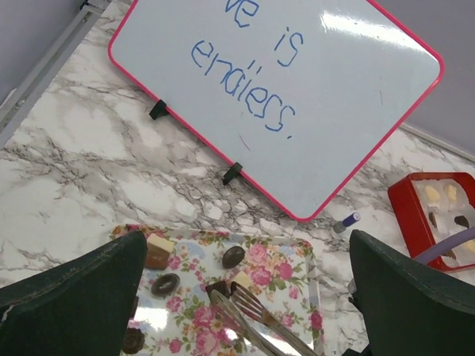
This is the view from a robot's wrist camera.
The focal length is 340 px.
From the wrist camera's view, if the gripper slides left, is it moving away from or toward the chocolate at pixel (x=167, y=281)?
Toward
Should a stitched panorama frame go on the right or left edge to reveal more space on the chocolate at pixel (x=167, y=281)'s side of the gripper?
Left
